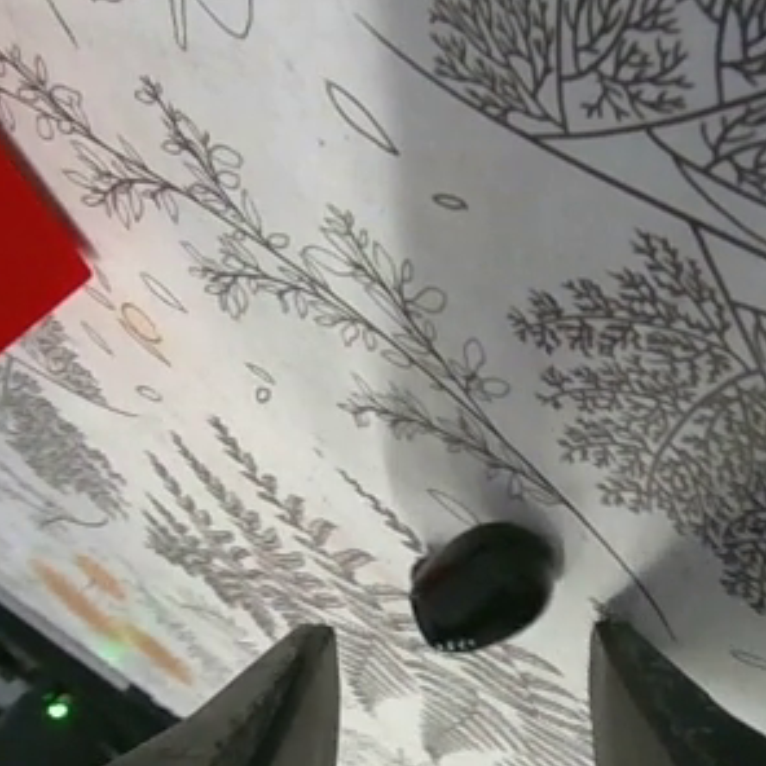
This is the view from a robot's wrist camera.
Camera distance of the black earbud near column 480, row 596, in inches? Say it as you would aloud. Six inches
